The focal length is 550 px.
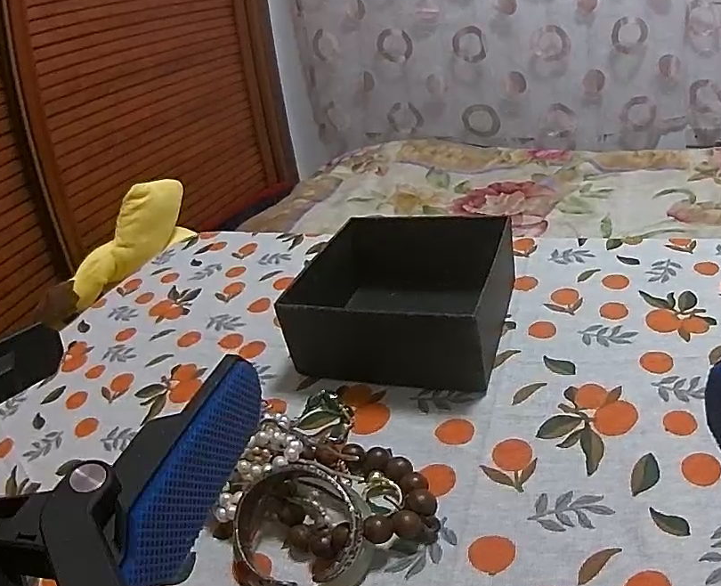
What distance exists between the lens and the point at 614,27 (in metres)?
1.750

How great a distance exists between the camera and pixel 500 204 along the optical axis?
1.235 metres

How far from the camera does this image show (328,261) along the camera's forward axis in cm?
40.0

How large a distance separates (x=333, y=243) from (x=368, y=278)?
0.051 metres

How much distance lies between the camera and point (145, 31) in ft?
3.399

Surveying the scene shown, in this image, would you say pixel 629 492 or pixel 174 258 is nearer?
pixel 629 492

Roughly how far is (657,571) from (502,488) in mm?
88

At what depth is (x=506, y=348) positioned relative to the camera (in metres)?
0.347

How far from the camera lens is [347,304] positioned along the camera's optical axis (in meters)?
0.427

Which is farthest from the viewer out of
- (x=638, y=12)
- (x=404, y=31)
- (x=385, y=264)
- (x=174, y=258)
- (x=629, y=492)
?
(x=404, y=31)

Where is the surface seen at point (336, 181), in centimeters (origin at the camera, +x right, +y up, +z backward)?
(-6.9, 29.3, -144.0)

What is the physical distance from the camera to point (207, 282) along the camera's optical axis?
52.0cm

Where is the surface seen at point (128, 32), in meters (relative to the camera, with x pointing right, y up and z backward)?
(-0.519, 0.512, -0.993)

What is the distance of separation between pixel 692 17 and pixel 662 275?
187.7cm

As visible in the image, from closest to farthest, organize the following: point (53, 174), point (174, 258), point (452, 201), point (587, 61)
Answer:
point (174, 258) < point (53, 174) < point (452, 201) < point (587, 61)

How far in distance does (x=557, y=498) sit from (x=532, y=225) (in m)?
0.943

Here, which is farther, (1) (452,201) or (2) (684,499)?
(1) (452,201)

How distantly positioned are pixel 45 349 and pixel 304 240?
0.400 metres

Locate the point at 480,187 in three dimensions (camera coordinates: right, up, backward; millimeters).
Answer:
(303, 268, -1355)

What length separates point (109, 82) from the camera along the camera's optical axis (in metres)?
0.973

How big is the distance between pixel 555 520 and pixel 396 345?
0.135 metres

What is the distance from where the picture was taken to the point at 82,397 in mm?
387

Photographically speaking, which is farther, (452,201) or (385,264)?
(452,201)
